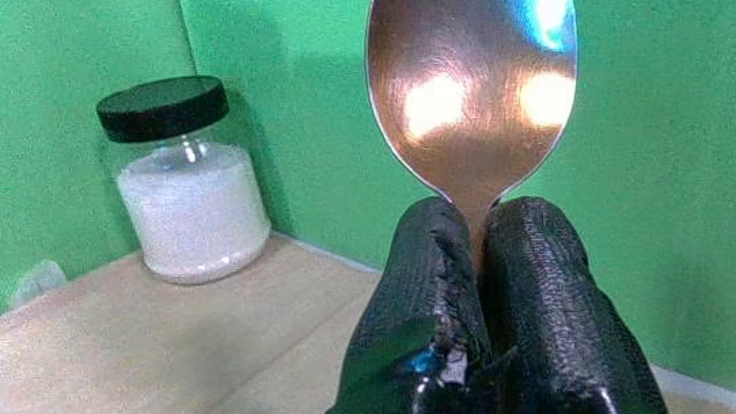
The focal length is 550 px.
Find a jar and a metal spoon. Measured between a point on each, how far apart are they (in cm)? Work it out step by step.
Jar: at (185, 179), depth ≈ 43.0 cm
Metal spoon: at (471, 26), depth ≈ 11.0 cm
Offset in the image plane ≈ 20.7 cm
Depth offset = 43.0 - 11.0 = 32.0 cm
Straight-line distance = √(offset in the image plane² + depth offset²) = √(20.7² + 32.0²) = 38.1 cm
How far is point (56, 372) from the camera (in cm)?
38.2
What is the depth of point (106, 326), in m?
0.422
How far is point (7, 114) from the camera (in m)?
0.433
